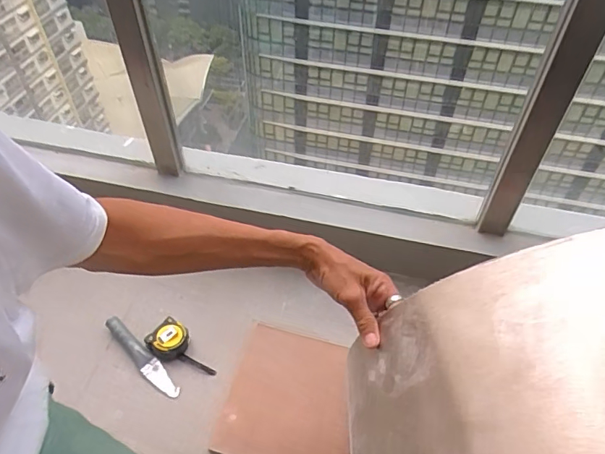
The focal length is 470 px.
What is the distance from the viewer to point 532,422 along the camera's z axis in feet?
1.132

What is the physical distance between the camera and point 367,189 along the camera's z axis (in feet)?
3.362

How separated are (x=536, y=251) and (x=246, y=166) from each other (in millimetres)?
714

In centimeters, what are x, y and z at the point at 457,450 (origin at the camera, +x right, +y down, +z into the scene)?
(12.4, 17.9, 37.4)

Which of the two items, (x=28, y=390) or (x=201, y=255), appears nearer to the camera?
(x=28, y=390)

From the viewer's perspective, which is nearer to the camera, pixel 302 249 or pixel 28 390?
pixel 28 390

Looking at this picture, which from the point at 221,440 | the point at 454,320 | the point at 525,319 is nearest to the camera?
the point at 525,319

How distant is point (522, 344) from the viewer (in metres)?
0.380

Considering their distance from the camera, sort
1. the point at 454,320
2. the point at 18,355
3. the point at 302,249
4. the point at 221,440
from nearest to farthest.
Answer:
the point at 18,355 → the point at 454,320 → the point at 302,249 → the point at 221,440

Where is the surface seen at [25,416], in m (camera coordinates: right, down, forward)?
(-0.244, 0.167, 0.412)

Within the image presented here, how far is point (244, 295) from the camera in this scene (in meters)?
0.972

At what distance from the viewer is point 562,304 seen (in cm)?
37.5

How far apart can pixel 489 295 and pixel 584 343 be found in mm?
85

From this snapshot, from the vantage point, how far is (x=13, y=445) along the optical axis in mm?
393

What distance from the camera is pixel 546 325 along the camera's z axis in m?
0.375

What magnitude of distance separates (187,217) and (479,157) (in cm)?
32.8

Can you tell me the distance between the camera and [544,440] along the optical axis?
33.4 centimetres

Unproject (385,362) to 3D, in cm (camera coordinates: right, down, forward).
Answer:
(8.7, 14.2, 48.9)

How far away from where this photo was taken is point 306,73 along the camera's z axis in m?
0.384

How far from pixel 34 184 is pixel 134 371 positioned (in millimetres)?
618

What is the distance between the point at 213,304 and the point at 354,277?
1.697 ft

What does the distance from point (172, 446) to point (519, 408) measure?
2.020ft

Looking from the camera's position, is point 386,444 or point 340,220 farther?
point 340,220
